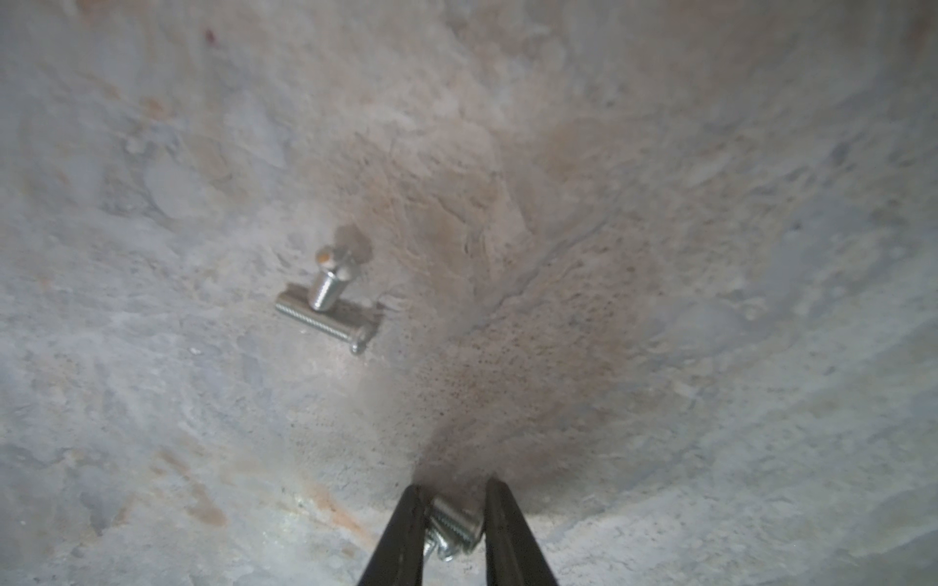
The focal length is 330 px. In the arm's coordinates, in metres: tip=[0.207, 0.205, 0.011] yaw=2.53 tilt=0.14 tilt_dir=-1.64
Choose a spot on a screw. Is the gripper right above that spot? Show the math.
Screw: pixel (356, 334)
Where the gripper would land: (456, 493)
Gap right in the picture ≈ -0.022 m
Gap up in the picture ≈ 0.051 m
Picture right, in the arm's axes = (cos(yaw), sin(yaw)) = (cos(2.53), sin(2.53)) = (-0.819, 0.574)
Picture up, in the arm's axes = (-sin(yaw), cos(yaw)) = (-0.574, -0.819)
Move = gap right × picture right + gap up × picture up = -0.022 × (-0.819, 0.574) + 0.051 × (-0.574, -0.819) = (-0.011, -0.054) m
Goal = tip + move = (0.207, 0.205) + (-0.011, -0.054) = (0.196, 0.151) m
Distance to move = √((-0.011)² + (-0.054)²) = 0.055 m
Lined up (within 0.02 m)? 0.055 ≥ 0.02, so no
